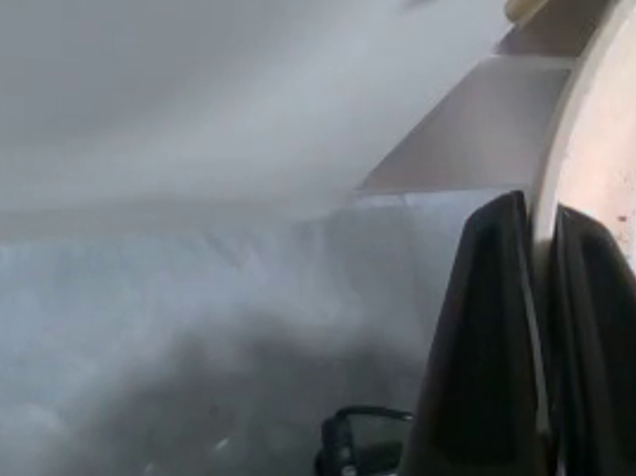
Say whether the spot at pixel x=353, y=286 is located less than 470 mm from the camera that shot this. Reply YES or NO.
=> NO
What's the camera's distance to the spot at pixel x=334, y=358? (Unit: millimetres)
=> ~807 mm
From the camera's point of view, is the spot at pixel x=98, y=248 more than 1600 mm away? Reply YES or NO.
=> NO
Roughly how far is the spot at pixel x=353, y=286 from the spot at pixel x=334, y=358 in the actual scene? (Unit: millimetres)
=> ~77 mm
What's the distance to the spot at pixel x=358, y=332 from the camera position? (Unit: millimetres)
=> ~818 mm
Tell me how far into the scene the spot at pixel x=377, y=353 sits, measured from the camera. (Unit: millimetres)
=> ~820 mm
